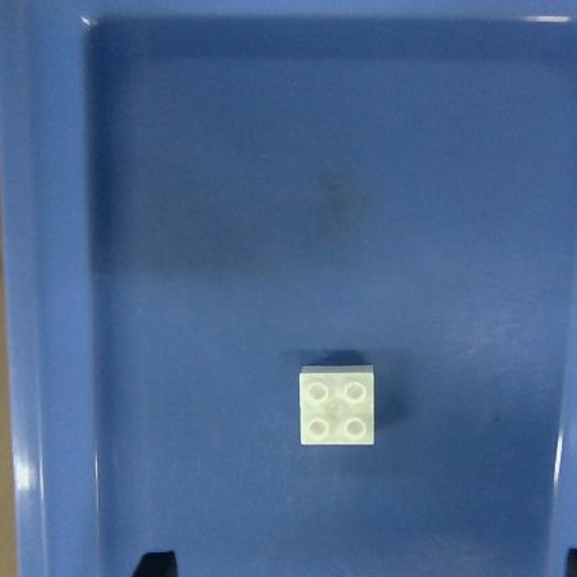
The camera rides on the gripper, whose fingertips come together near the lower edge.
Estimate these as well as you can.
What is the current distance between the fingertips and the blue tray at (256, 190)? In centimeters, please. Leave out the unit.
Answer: 17.2
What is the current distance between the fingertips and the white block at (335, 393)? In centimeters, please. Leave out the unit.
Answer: 11.0
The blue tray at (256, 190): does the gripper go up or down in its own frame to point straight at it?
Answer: up
